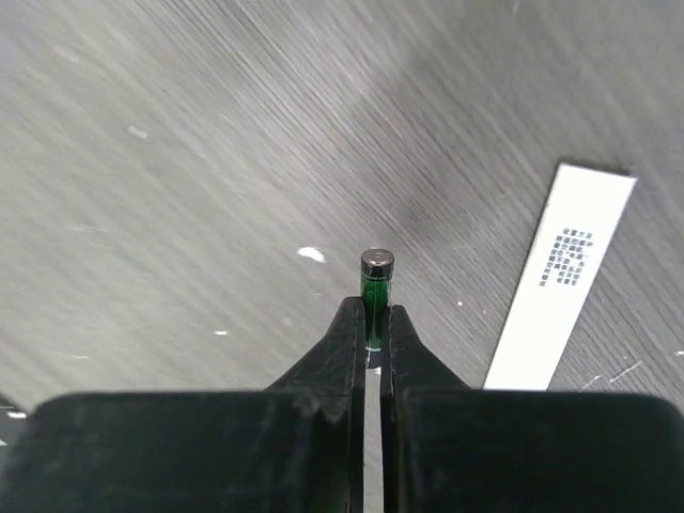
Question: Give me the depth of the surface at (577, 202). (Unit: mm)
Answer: Around 170 mm.

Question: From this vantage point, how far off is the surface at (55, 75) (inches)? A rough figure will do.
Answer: Around 7 in.

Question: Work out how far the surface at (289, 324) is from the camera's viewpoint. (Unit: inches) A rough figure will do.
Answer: Around 9 in.

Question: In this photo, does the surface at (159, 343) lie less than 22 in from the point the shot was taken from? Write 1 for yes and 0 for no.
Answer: 1

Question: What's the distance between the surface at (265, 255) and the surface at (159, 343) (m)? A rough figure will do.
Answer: Around 0.08 m.

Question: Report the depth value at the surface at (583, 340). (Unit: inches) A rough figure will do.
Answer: Around 8 in.

